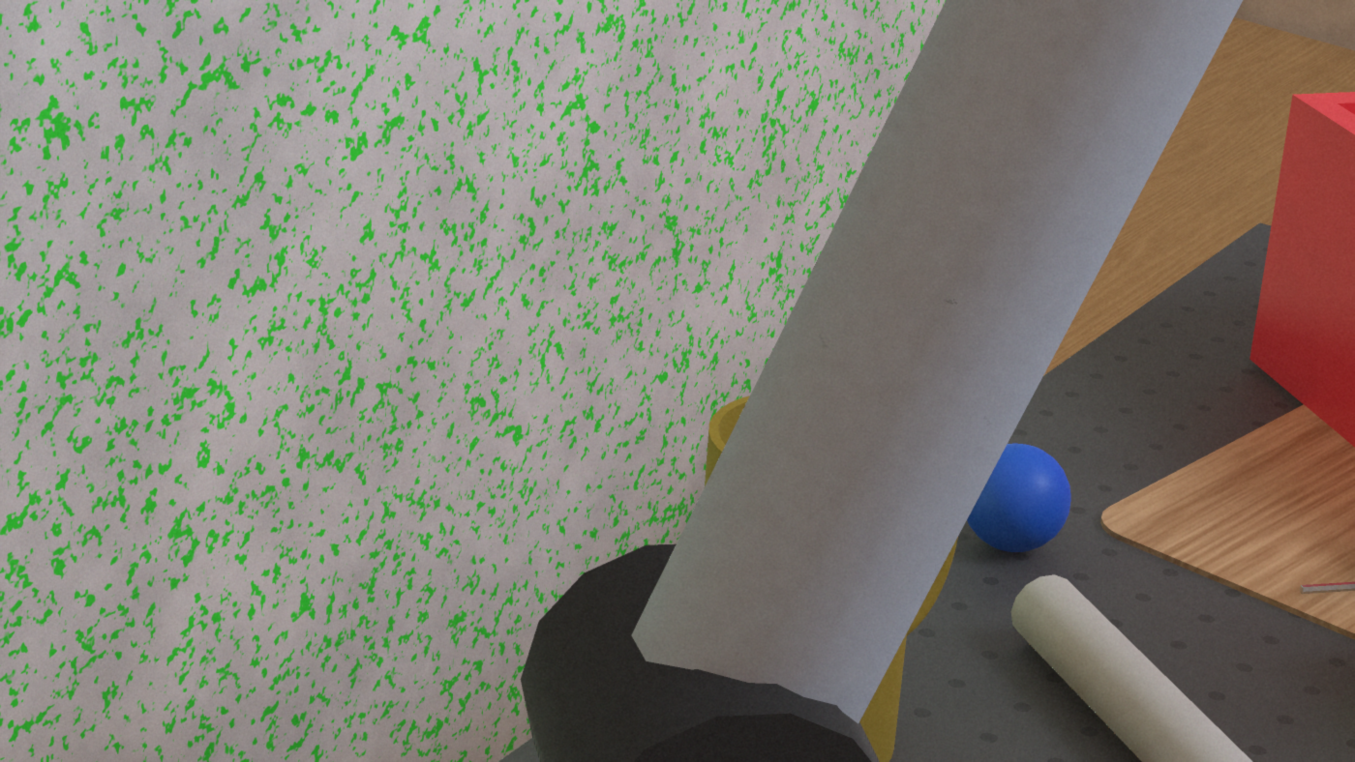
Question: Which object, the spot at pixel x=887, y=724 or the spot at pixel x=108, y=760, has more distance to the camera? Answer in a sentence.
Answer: Of the two, the spot at pixel x=887, y=724 and the spot at pixel x=108, y=760, the farther is the spot at pixel x=108, y=760.

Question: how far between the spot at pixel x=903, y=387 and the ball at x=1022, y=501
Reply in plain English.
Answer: Straight-line distance, the spot at pixel x=903, y=387 to the ball at x=1022, y=501: 18.5 in.

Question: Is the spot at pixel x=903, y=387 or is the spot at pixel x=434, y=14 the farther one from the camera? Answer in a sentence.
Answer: Between the spot at pixel x=903, y=387 and the spot at pixel x=434, y=14, the more distant from the lens is the spot at pixel x=434, y=14.

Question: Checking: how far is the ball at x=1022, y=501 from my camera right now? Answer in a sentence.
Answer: In camera coordinates, the ball at x=1022, y=501 has a depth of 39.2 in.

